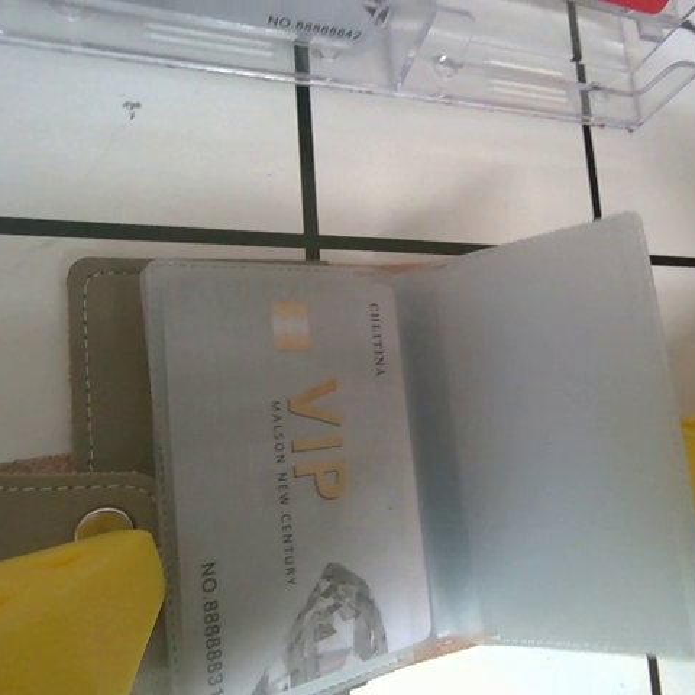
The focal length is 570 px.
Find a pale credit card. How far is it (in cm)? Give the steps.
Pixel: (267, 553)
Edge pixels: (165, 482), (412, 464)
Apparent size = √((412 − 165)² + (482 − 464)²) = 248 px
Actual size ≈ 5.5 cm
Depth = focal length × actual size ÷ apparent size = 570 × 5.5 ÷ 248 = 12.6 cm
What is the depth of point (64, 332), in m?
0.12
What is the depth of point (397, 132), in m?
0.17
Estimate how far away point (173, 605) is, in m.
0.11
